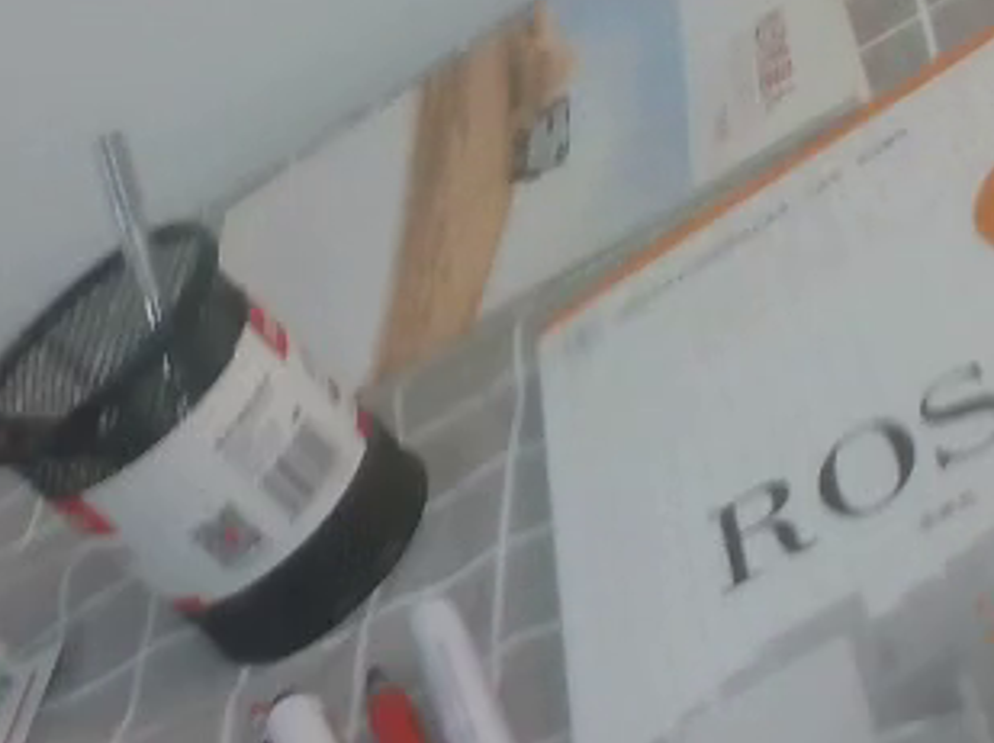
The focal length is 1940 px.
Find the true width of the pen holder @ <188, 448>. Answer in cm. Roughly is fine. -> About 7 centimetres.
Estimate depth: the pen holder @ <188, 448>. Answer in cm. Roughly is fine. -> About 51 centimetres.
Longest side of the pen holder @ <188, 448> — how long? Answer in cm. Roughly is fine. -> About 12 centimetres.
